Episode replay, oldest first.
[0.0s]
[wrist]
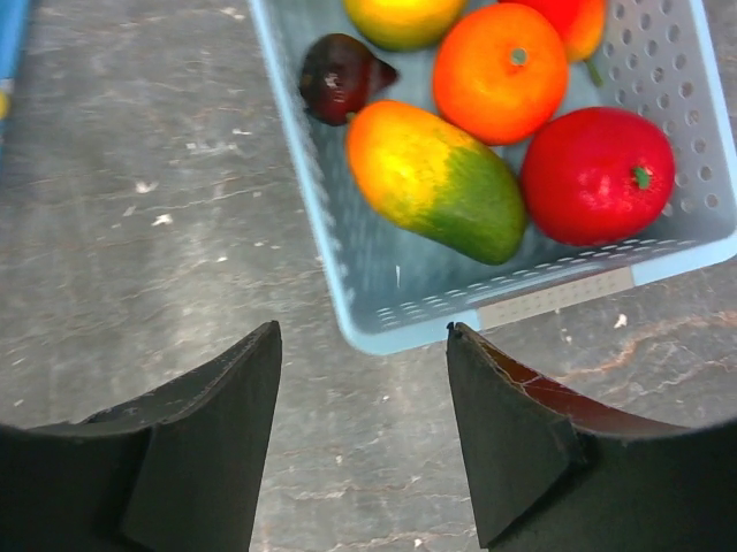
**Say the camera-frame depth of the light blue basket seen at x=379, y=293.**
approx. 29.5 cm

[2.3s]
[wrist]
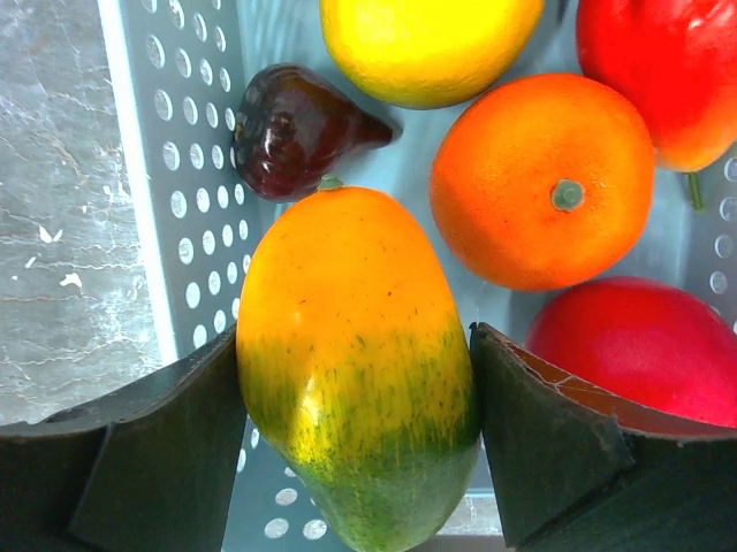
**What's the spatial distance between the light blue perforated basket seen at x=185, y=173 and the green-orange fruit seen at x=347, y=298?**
approx. 7.6 cm

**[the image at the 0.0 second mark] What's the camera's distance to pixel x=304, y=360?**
approx. 29.9 cm

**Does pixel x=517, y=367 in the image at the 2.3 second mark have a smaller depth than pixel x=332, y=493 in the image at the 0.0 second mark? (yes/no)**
yes

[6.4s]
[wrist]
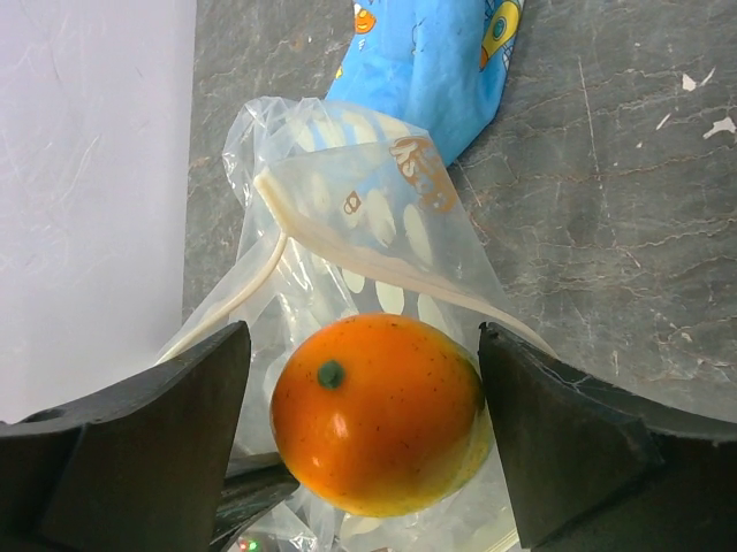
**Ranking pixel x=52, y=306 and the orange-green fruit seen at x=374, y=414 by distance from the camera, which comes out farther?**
pixel x=52, y=306

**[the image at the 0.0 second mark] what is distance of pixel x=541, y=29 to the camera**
approx. 23.9 cm

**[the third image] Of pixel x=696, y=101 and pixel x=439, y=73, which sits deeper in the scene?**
pixel x=439, y=73

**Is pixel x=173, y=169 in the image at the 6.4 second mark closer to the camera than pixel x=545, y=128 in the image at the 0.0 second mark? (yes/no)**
no

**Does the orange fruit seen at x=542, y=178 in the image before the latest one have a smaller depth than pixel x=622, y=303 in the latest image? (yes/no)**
yes

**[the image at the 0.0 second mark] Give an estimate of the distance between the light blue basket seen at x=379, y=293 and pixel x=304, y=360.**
approx. 6.7 cm

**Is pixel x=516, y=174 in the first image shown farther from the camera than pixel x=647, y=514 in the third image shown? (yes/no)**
yes

